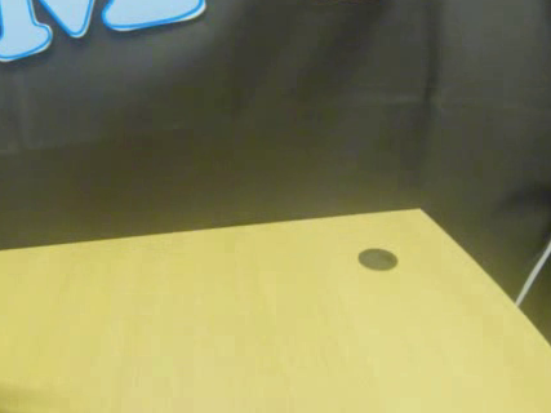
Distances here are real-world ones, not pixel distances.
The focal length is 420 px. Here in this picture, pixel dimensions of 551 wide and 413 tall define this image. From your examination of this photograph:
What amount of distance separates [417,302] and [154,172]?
1.413 ft

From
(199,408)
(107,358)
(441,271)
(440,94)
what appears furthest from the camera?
(440,94)

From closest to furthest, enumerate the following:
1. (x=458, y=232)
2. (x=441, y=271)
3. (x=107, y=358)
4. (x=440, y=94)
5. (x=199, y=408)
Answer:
(x=199, y=408), (x=107, y=358), (x=441, y=271), (x=440, y=94), (x=458, y=232)

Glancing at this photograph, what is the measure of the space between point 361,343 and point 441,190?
1.238ft

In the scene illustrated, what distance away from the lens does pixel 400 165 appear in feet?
2.13

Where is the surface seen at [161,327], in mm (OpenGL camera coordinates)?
(-118, -146, -414)

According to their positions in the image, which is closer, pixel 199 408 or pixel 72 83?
pixel 199 408

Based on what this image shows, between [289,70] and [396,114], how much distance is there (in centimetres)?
17.8

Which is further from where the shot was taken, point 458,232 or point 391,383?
point 458,232

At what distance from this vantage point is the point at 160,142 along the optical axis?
0.60 meters

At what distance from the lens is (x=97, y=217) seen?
0.64m

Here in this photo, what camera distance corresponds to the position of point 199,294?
0.48 m

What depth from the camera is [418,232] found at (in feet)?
2.02

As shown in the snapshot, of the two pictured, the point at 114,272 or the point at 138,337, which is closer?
the point at 138,337

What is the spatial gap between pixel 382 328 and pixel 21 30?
68.3 cm

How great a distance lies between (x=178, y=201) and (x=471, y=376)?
499mm

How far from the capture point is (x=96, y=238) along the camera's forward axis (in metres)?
0.66

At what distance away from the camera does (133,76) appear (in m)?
0.56

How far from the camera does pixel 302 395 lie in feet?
1.05

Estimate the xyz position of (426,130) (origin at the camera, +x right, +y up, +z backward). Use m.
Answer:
(0.243, 0.137, -0.621)

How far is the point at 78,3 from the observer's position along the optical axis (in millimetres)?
499

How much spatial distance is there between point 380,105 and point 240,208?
286 mm

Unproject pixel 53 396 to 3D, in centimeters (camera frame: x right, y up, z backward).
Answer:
(-19.3, -19.4, -29.7)
